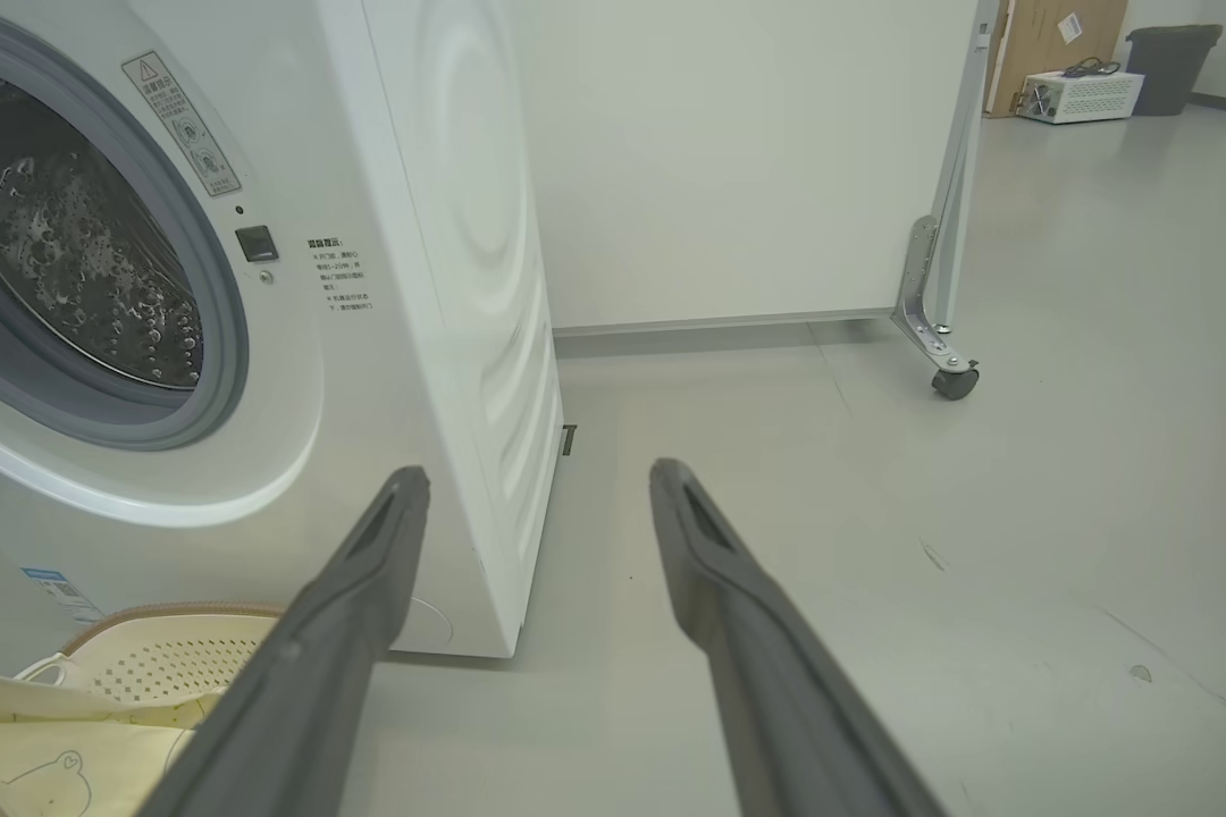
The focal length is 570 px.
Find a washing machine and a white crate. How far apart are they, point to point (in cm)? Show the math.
Washing machine: pixel (207, 421), depth ~ 45.9 cm
White crate: pixel (1094, 98), depth ~ 194.8 cm
Gap in the image plane ~ 255.0 cm
Depth gap = 194.8 - 45.9 = 148.9 cm
Distance = sqrt(gap in the image plane**2 + depth gap**2) = sqrt(255.0**2 + 148.9**2) = 295.3 cm
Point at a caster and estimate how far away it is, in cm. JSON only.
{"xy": [954, 384], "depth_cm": 83.2}
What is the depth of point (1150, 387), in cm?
79.7
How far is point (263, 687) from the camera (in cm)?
6.5
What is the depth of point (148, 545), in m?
0.550
